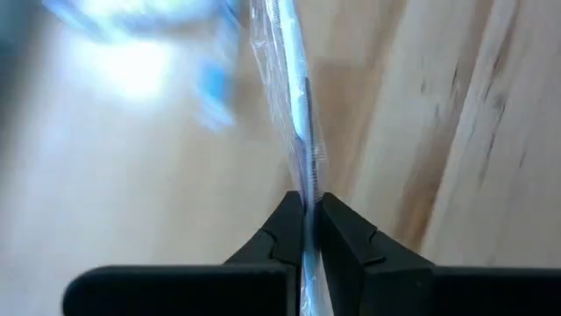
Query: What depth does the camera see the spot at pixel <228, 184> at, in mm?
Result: The depth is 193 millimetres.
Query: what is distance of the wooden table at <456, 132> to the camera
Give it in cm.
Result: It's 14.9 centimetres away.
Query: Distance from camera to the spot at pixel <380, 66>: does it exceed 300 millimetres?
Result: No.
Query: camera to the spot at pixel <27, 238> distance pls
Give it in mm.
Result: The depth is 260 millimetres.
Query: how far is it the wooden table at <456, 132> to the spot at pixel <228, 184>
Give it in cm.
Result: Somewhere around 14.0 centimetres.
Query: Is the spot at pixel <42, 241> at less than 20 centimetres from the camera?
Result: No.
